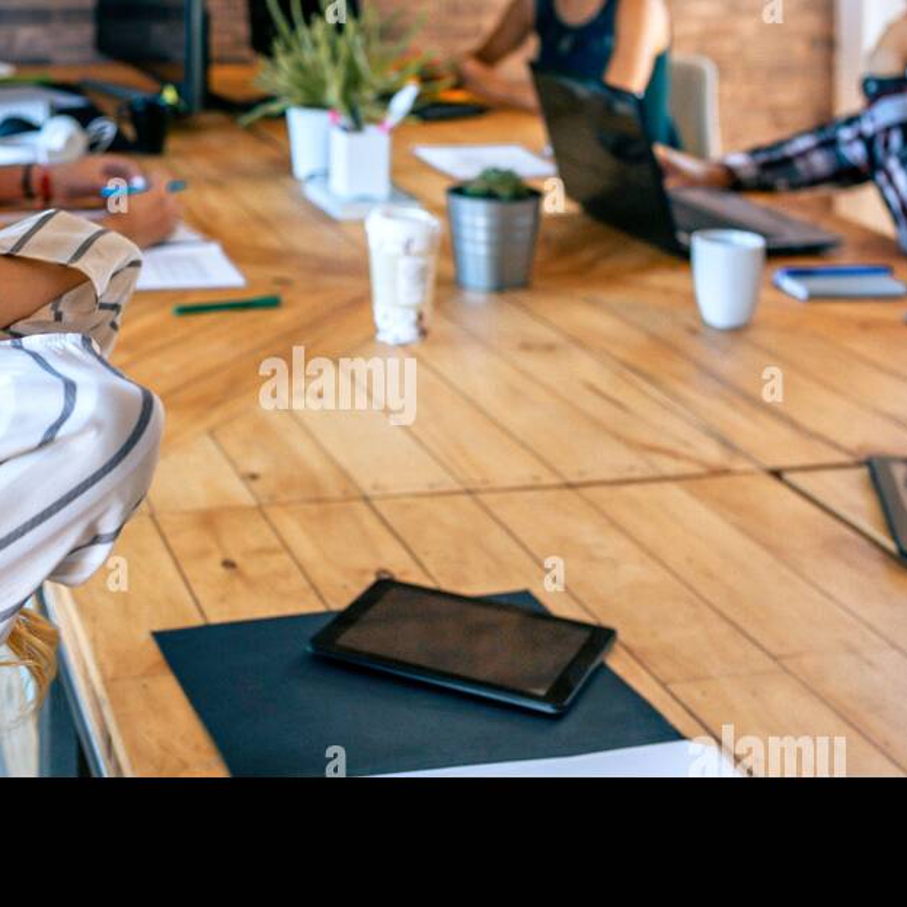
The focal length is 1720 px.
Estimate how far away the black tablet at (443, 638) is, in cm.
126.3
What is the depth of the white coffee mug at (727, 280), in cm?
211.9
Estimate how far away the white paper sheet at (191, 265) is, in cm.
243.6
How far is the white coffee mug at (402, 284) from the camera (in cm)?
207.2
